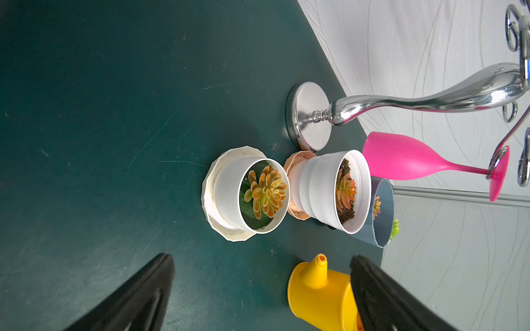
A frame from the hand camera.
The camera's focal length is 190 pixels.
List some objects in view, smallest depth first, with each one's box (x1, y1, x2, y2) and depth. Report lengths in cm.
1. succulent plant: [244, 165, 287, 220]; 22.5 cm
2. white plant pot: [214, 156, 290, 234]; 23.1 cm
3. white plastic saucer: [201, 146, 266, 242]; 25.8 cm
4. white plant pot: [288, 150, 371, 234]; 30.3 cm
5. succulent plant: [336, 169, 357, 212]; 31.0 cm
6. pink wine glass: [363, 132, 510, 202]; 31.5 cm
7. yellow watering can: [287, 254, 364, 331]; 31.8 cm
8. terracotta saucer: [283, 151, 316, 221]; 39.0 cm
9. blue-gray plant pot: [351, 177, 394, 248]; 42.7 cm

